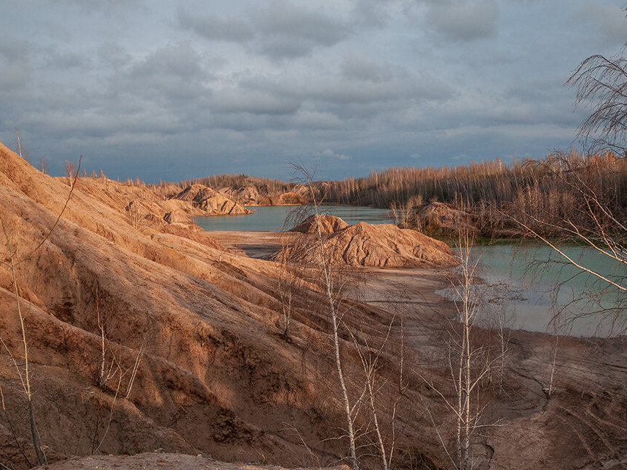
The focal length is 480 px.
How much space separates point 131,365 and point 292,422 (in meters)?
3.34

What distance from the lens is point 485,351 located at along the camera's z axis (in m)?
14.5

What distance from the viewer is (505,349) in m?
16.5

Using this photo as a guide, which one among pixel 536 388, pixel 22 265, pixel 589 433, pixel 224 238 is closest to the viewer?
pixel 22 265

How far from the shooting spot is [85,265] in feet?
31.3

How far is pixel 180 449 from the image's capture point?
22.2 ft

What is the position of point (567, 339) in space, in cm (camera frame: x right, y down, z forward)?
(921, 380, 1833)

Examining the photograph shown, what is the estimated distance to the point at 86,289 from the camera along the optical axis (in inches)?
367

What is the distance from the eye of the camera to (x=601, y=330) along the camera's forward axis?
67.3 ft

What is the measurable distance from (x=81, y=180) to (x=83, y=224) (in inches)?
568

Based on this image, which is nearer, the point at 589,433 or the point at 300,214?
the point at 300,214

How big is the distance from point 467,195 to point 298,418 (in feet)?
207

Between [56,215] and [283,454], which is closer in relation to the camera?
[283,454]

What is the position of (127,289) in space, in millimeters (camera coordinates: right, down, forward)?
(-3831, 1135, 9688)

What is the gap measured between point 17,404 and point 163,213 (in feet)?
143

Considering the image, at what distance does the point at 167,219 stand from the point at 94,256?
3795 centimetres

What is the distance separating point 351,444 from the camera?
22.7 ft

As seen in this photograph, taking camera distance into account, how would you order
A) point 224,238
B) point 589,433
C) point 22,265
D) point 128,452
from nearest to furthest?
point 128,452 < point 22,265 < point 589,433 < point 224,238

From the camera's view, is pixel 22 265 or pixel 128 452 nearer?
pixel 128 452

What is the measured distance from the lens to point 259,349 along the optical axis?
33.1ft

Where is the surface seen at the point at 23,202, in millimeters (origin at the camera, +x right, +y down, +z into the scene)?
(-6722, -763, 10727)

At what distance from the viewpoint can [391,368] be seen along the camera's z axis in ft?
42.5

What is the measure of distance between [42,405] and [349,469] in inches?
161
